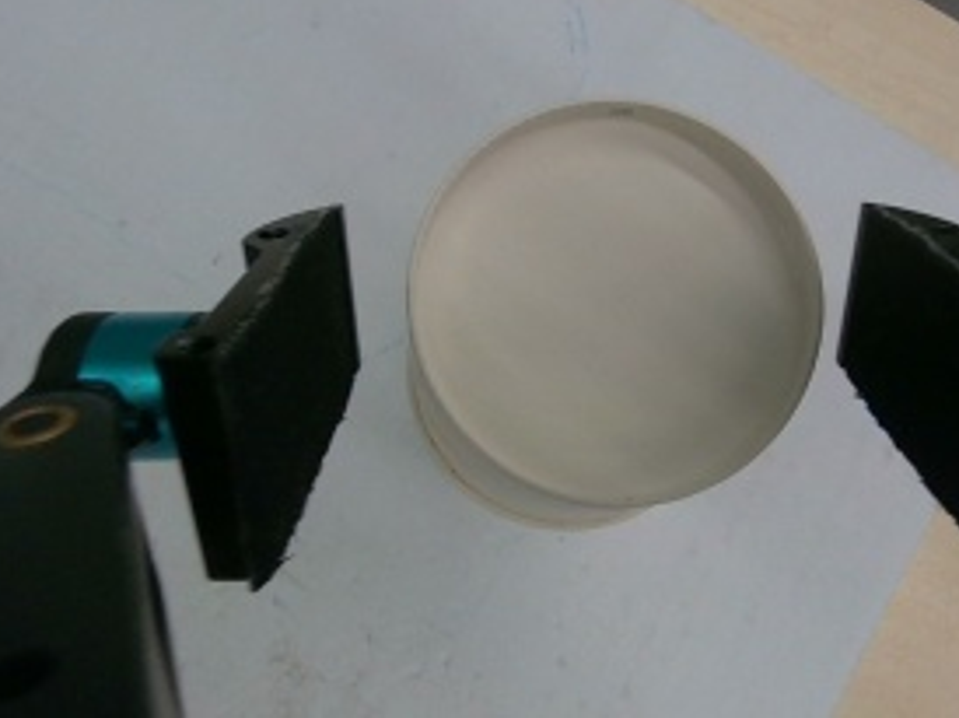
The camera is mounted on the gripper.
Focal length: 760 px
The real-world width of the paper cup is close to 0.05 m.
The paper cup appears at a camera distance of 0.10 m.
